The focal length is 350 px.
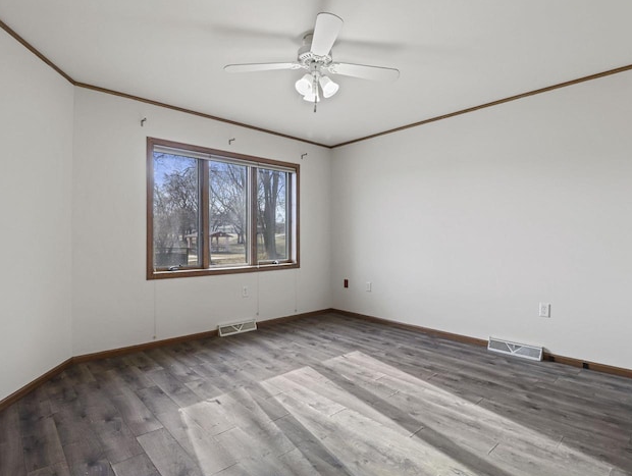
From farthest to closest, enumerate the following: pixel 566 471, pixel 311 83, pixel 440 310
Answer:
1. pixel 440 310
2. pixel 311 83
3. pixel 566 471

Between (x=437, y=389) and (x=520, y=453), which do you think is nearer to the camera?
(x=520, y=453)

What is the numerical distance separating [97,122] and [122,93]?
389mm

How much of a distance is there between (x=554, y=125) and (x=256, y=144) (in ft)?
10.8

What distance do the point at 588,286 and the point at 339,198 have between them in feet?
10.6

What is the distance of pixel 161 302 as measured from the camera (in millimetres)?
3715

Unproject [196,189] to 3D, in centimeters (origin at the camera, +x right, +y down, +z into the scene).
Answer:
(-140, -57, 409)

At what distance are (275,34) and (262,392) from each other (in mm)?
2595

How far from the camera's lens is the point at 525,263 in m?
3.45

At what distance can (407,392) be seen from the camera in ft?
8.61

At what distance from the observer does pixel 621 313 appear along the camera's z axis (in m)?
2.92

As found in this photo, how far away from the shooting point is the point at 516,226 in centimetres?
352

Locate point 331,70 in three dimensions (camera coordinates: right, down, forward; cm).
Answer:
(12, -122, 254)

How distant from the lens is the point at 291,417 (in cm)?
227

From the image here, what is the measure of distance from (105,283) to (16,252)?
93cm

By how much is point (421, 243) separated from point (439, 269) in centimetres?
40

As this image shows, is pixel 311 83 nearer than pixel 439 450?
No

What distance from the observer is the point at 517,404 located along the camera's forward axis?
2.45 meters

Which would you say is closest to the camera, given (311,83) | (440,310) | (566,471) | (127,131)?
(566,471)

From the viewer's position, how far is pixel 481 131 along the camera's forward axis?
12.4 feet

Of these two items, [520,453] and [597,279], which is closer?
[520,453]

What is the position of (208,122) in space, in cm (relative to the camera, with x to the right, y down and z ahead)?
(-126, -135, 408)

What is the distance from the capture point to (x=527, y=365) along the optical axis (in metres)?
3.19
